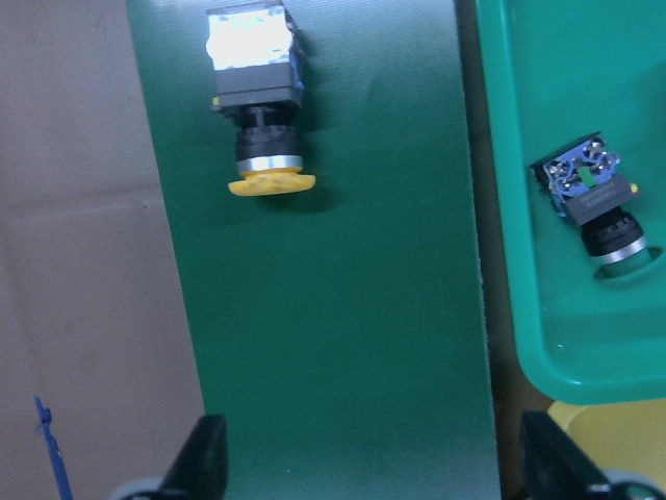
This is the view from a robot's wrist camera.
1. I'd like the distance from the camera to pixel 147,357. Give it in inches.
13 in
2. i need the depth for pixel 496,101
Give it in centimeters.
25 cm
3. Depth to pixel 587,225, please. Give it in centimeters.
26 cm
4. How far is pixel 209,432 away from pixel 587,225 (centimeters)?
22 cm
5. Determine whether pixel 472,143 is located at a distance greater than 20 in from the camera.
No
